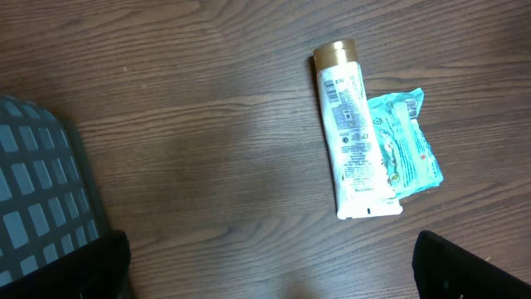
Q1. how wide would u say the gold cap at (336, 53) is
Answer in a sentence.
A1. The estimated width of the gold cap at (336, 53) is 2.5 cm.

Q2. So how far away from us is the teal packet at (410, 161) in this picture? Answer in a sentence.
A2. The teal packet at (410, 161) is at a depth of 31.8 cm.

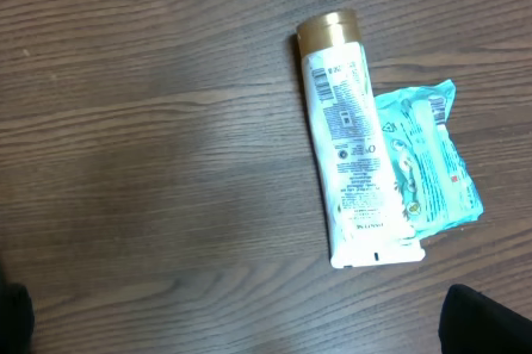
Q3. So how far away from us is the gold cap at (329, 30) in this picture? Answer in a sentence.
A3. The gold cap at (329, 30) is at a depth of 29.3 cm.

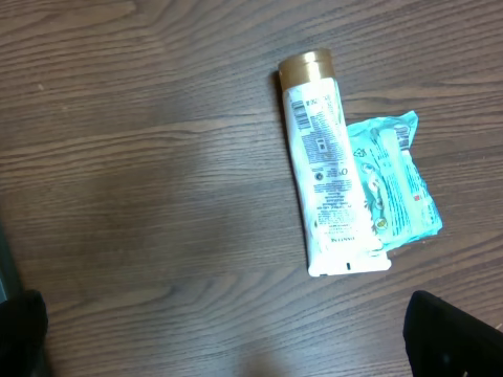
Q4. So how far away from us is the gold cap at (307, 67) in this picture? Answer in a sentence.
A4. The gold cap at (307, 67) is at a depth of 29.3 cm.

